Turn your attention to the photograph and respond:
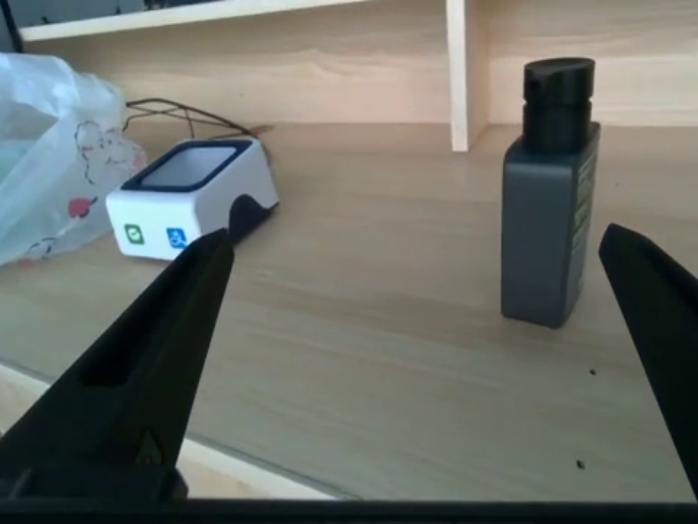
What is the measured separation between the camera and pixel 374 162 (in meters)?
0.518

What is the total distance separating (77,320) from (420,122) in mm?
446

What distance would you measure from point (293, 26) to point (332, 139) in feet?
0.560

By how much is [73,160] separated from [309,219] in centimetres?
22.5

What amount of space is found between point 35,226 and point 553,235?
0.422 meters

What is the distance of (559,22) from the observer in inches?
18.41

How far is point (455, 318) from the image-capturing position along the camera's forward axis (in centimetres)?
26.9

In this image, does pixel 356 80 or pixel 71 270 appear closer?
pixel 71 270

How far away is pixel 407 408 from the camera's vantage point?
221 mm

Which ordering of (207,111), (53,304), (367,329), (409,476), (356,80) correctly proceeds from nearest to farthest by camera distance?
1. (409,476)
2. (367,329)
3. (53,304)
4. (356,80)
5. (207,111)

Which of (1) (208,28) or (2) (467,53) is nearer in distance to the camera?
(2) (467,53)

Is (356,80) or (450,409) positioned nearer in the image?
(450,409)

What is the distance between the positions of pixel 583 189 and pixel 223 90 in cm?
69.0

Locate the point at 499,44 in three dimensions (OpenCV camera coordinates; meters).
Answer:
(0.166, -0.239, 0.512)

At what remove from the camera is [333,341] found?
27.3 cm

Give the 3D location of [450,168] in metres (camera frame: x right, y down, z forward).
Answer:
(0.100, -0.092, 0.465)

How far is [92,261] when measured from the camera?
1.417ft

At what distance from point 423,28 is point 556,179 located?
1.439 feet

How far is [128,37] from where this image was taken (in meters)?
0.818

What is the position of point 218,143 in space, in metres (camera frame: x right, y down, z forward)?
(-0.117, -0.107, 0.445)

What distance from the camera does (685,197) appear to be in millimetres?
337

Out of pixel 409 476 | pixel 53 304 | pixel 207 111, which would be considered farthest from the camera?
pixel 207 111

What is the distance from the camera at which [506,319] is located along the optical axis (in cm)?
25.9
